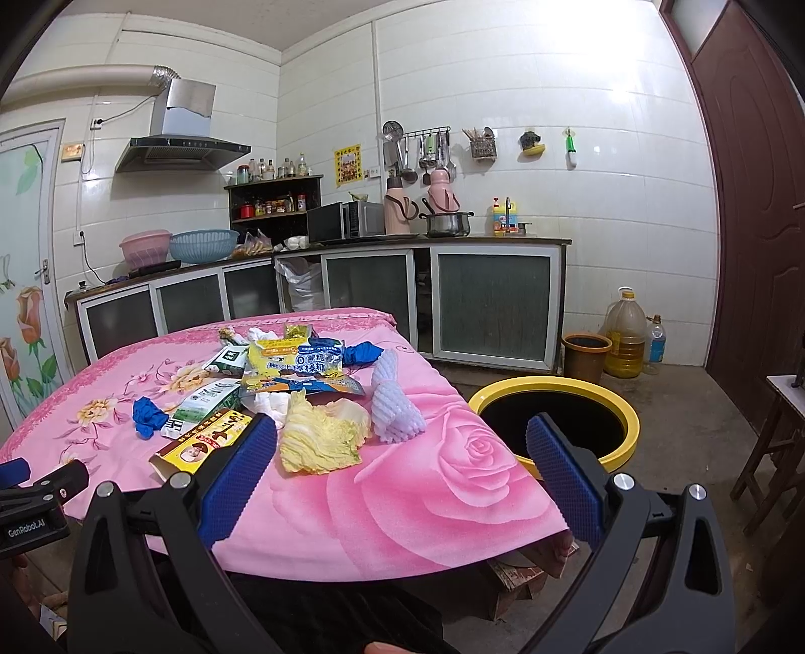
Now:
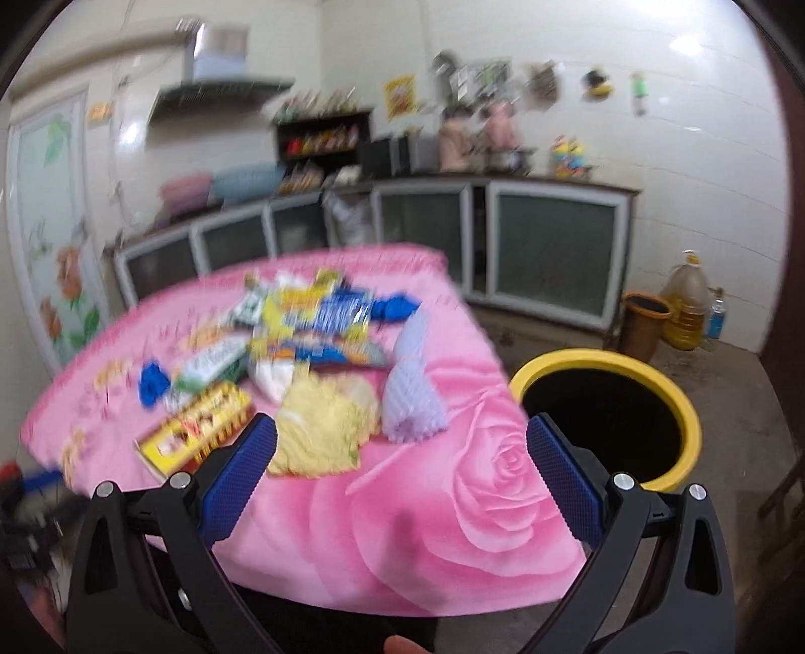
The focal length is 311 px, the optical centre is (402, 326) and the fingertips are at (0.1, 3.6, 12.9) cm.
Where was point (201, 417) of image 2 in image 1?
[216, 434]
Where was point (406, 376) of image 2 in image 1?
[389, 390]
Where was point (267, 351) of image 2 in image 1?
[263, 386]
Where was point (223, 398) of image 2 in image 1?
[231, 421]
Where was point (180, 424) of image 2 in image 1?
[197, 439]
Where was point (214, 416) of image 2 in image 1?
[227, 433]
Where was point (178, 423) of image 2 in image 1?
[195, 438]
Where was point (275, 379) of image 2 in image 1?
[273, 406]
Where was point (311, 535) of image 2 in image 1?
[332, 516]
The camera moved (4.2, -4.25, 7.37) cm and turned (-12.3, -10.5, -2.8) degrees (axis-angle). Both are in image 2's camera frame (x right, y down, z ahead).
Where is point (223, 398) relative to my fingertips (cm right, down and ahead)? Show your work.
Same point in image 1: (231, 421)
Lens distortion: noticeable, but triangulation still works here
Without the rotation = (231, 421) rotated by (12.3, 10.5, 2.8) degrees = (302, 341)
Shift in x = 302 - 223 = 79 px
Pixels from centre = 302 - 402 = -100 px
Depth = (focal length * move right - pixels from centre * move ahead) / shift = (311 * 4.2 - (-100) * 7.37) / 79 = (1306.2 - (-737)) / 79 = 2043.2 / 79 = 25.9 cm
Right of the camera ~ -17.4 cm
Down from the camera ~ 6.9 cm
Offset = (right, down, depth) - fingertips = (-17.4, 6.9, 25.9) - (0.1, 3.6, 12.9) = (-17.5, 3.3, 13.0) cm
Between the fingers? no
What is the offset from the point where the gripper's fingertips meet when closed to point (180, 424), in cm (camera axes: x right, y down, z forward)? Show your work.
Same point in image 1: (197, 439)
Lens distortion: too large to triangulate
Estimated depth ~ 21.3 cm
Right of the camera ~ -19.8 cm
Down from the camera ~ 8.7 cm
Offset = (right, down, depth) - fingertips = (-19.8, 8.7, 21.3) - (0.1, 3.6, 12.9) = (-19.9, 5.1, 8.4) cm
Between the fingers? no
